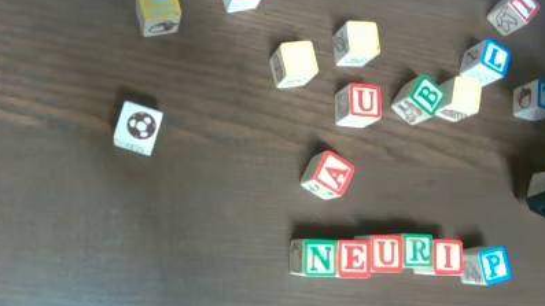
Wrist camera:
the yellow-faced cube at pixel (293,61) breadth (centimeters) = 3.7
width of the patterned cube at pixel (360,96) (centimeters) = 3.9
